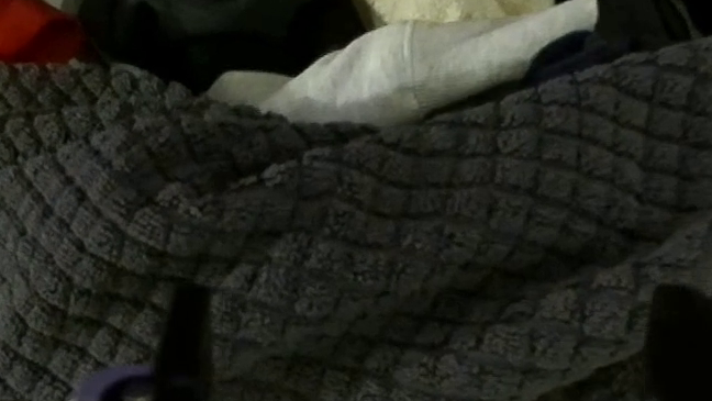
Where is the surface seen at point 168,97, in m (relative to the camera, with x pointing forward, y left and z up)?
(0.380, 0.090, 0.049)

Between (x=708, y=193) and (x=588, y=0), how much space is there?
13.3cm

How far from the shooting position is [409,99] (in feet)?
1.177

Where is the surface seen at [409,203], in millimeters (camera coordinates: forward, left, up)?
(266, -17, -1)

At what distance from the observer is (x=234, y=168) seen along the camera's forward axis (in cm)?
28.1

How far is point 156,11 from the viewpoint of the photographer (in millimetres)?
480

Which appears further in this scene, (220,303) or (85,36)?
(85,36)

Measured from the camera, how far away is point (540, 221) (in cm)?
26.6

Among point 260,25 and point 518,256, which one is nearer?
point 518,256

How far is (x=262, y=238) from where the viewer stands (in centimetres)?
26.3

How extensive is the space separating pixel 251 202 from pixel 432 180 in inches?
2.37

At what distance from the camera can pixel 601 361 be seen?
0.843ft

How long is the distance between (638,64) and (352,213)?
119mm

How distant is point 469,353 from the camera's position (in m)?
0.257

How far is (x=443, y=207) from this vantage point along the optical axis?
26.5cm

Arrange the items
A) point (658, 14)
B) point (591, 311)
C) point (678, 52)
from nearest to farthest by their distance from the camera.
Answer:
point (591, 311) → point (678, 52) → point (658, 14)

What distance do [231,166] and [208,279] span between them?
42 millimetres

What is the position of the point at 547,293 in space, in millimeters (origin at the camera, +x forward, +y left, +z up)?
(263, -60, -30)

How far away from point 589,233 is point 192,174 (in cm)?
13.2

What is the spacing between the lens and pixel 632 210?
270 millimetres

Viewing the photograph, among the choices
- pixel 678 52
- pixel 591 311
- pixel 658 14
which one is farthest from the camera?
pixel 658 14

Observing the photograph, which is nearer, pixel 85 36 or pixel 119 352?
pixel 119 352

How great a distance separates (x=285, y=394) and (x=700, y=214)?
147 millimetres
